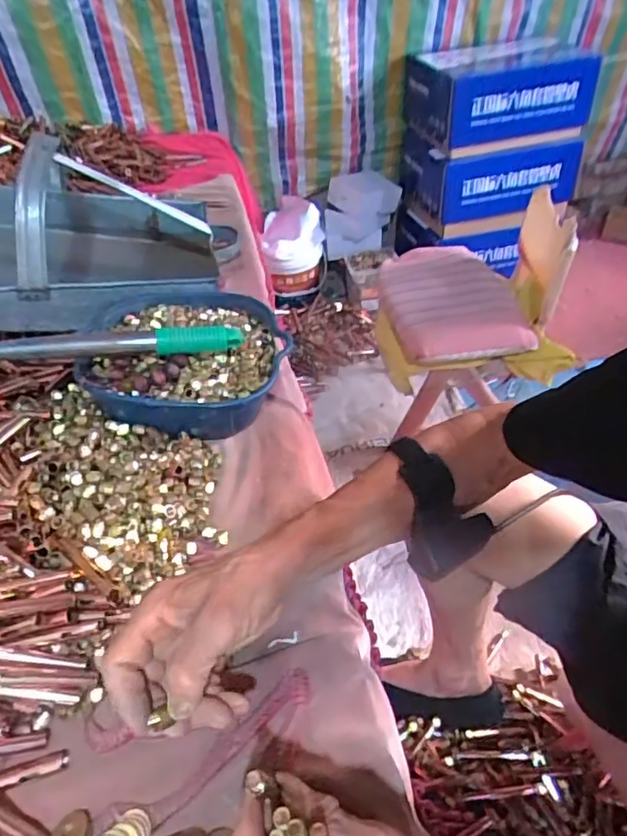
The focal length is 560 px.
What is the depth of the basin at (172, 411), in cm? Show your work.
Endpoints: (77, 364), (281, 364)
Actual span ≈ 23.9 cm
Span in the image = 281 - 77 = 204 px
Depth = focal length * actual span / span in the image = 560 * 23.9 / 204 = 65.6 cm
